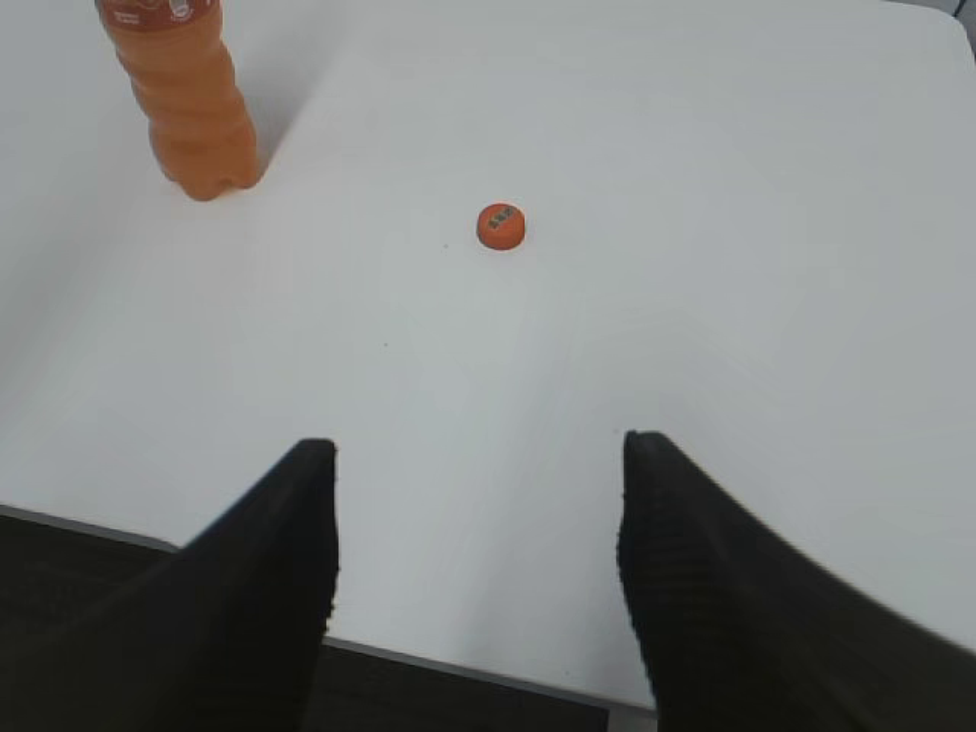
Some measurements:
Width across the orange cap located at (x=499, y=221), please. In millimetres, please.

approx. 28 mm

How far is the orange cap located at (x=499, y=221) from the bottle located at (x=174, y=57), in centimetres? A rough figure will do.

approx. 19 cm

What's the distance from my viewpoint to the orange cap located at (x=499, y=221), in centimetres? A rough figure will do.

approx. 44 cm

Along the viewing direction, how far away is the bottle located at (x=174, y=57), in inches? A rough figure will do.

approx. 15 in

